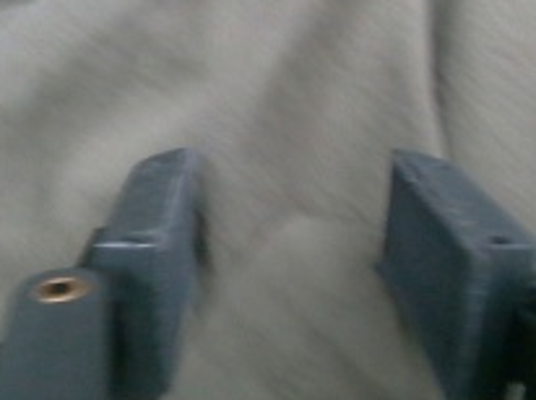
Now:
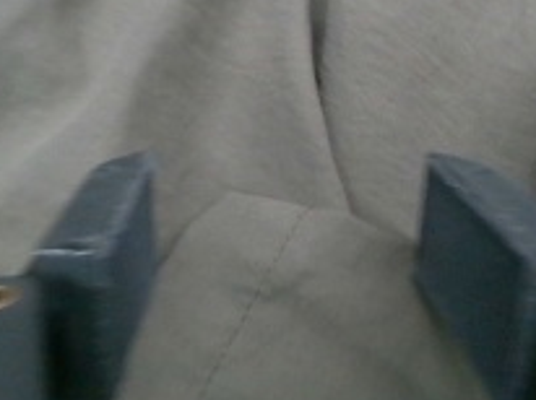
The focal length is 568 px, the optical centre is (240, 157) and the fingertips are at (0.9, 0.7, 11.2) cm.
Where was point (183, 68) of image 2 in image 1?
[309, 68]
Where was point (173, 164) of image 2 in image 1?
[281, 165]
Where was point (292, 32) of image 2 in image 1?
[410, 45]
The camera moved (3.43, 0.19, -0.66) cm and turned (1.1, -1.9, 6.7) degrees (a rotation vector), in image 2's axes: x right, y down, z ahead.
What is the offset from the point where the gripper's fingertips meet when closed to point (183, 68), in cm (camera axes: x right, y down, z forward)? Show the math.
Match in image 1: (309, 68)
Lens distortion: small
With the camera's turn undone = (309, 68) rotated by (-1.1, 1.9, -6.7) degrees = (318, 70)
Parallax in x = 318 − 183 = 135 px
Pixels from centre = 318 − 240 = 78 px
Depth = (focal length × move right − pixels from centre × move ahead) / parallax = (568 × 3.43 − 78 × (-0.66)) / 135 = (1948.24 − (-51.48)) / 135 = 1999.72 / 135 = 14.8 cm
Right of the camera = (x − centre x) × depth / focal length = (183 − 240) × 14.8 / 568 = -1.5 cm
Down from the camera = (y − centre y) × depth / focal length = (68 − 157) × 14.8 / 568 = -2.3 cm
Offset = (right, down, depth) − fingertips = (-1.5, -2.3, 14.8) − (0.9, 0.7, 11.2) = (-2.4, -3.0, 3.6) cm
Between the fingers? no
